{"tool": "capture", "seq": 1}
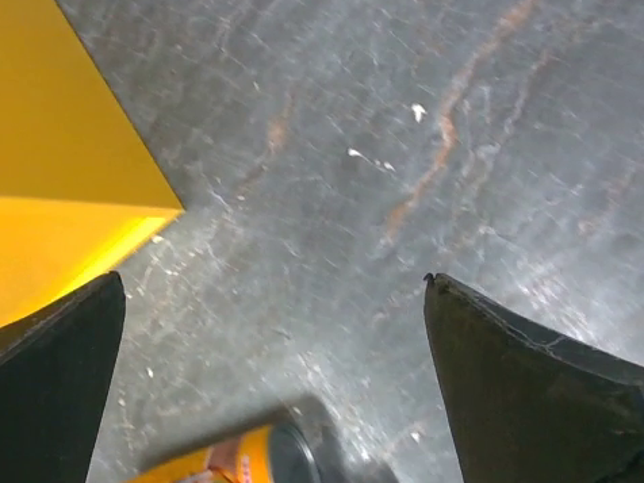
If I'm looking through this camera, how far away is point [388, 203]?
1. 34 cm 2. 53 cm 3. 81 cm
1
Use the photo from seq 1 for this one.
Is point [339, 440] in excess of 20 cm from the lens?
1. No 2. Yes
2
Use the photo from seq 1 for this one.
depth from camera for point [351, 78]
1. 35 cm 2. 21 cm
1
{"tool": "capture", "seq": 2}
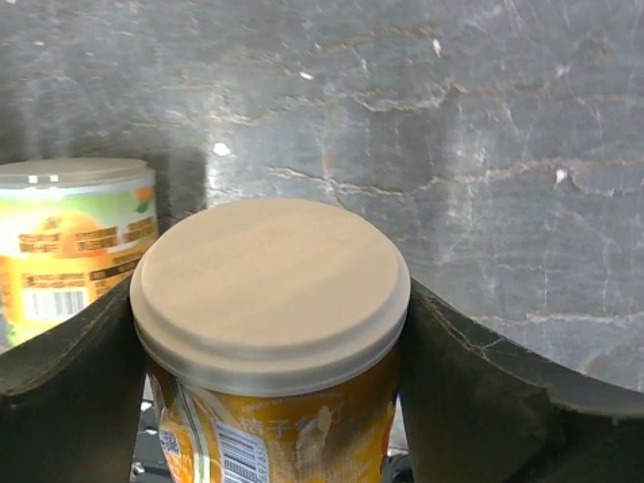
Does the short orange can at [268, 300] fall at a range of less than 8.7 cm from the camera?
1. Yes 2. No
2
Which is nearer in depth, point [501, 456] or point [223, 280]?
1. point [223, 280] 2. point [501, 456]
2
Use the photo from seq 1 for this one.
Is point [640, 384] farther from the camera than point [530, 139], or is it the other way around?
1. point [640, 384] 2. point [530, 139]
2
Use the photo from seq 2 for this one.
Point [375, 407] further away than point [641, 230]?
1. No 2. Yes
1
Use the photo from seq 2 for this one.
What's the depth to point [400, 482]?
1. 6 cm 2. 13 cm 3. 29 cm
3
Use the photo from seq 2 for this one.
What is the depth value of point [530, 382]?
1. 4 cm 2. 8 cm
2
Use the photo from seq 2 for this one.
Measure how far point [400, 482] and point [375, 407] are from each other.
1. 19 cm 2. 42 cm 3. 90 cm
1
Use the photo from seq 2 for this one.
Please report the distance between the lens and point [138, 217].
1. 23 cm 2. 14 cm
1
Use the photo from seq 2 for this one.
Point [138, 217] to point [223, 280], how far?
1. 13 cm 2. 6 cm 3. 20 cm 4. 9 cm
1
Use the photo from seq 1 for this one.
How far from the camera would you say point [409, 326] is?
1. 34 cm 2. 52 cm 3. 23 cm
1
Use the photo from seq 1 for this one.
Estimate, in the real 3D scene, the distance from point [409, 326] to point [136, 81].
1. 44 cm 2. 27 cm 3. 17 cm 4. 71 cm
2
